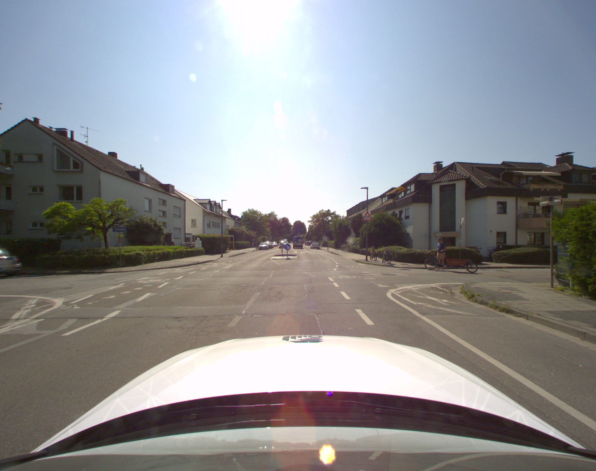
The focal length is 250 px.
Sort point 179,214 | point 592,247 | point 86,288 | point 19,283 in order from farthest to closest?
point 179,214 → point 19,283 → point 86,288 → point 592,247

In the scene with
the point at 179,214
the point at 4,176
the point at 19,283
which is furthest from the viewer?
the point at 179,214

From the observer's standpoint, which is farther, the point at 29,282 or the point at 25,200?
the point at 25,200

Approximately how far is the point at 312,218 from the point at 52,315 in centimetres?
6564

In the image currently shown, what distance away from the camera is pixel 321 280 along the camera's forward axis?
936 centimetres

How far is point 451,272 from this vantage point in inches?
480

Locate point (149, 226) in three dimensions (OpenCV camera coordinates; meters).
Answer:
(-14.45, -0.83, 24.06)

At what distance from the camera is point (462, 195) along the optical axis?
24.4 m

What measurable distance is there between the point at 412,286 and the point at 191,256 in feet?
70.7

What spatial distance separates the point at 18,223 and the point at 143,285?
21332 millimetres

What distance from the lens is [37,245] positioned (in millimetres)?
15643

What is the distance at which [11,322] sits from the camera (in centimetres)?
489

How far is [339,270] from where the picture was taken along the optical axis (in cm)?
1260

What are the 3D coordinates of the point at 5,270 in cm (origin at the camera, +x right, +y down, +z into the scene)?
(-1448, 170, 1220)

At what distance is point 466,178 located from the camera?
24405 mm

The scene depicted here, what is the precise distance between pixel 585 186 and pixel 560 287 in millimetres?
26422

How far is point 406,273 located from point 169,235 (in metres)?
28.7

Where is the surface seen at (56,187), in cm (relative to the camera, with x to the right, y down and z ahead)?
(-2019, -391, 2078)

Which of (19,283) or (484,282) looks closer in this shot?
(484,282)

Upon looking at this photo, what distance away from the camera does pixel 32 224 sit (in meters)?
20.8

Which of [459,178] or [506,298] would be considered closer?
[506,298]

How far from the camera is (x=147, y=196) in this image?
89.7ft

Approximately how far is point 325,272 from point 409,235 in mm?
19172
